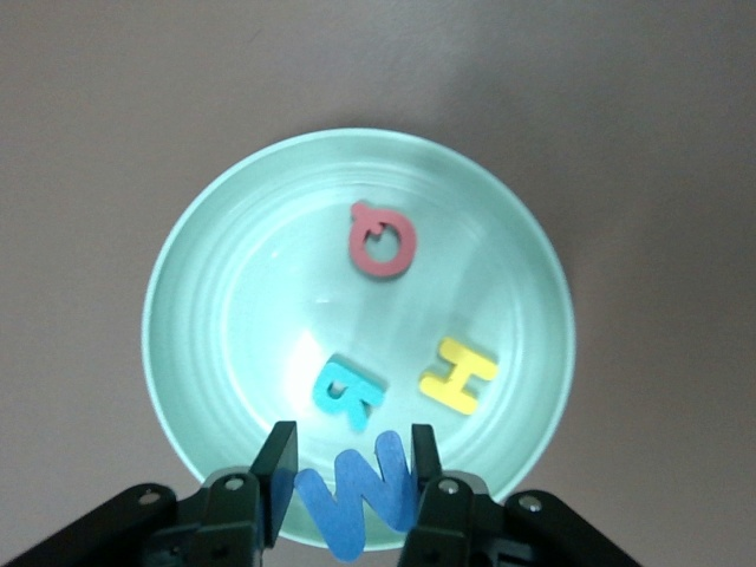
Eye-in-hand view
Q: Verify: width of the small pink letter > 17 millimeters?
A: yes
